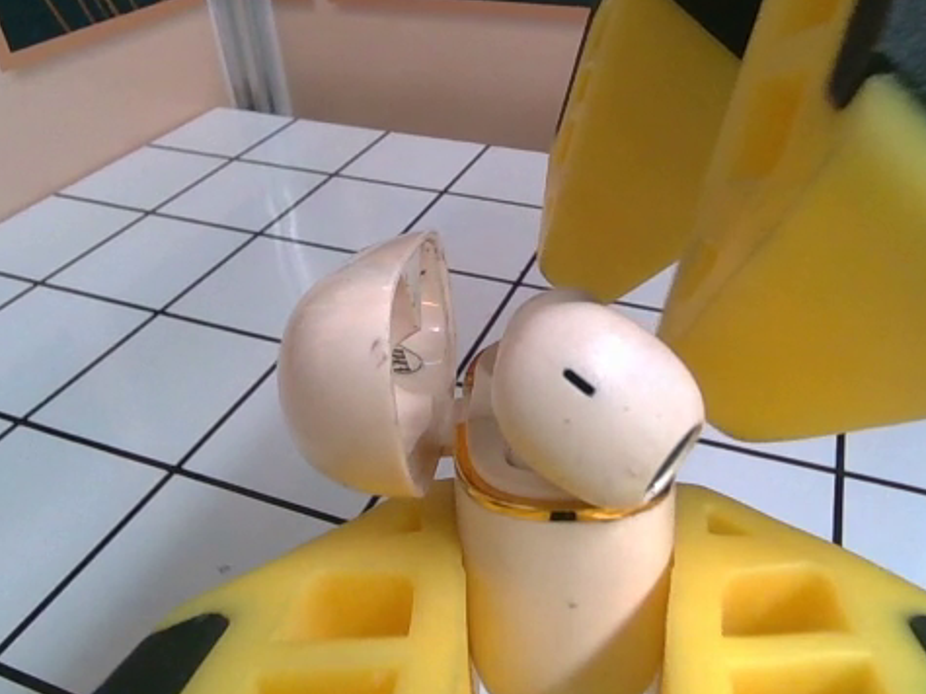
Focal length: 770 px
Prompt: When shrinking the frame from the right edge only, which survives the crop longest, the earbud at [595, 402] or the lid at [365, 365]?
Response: the lid

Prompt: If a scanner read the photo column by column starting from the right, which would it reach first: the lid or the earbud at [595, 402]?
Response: the earbud

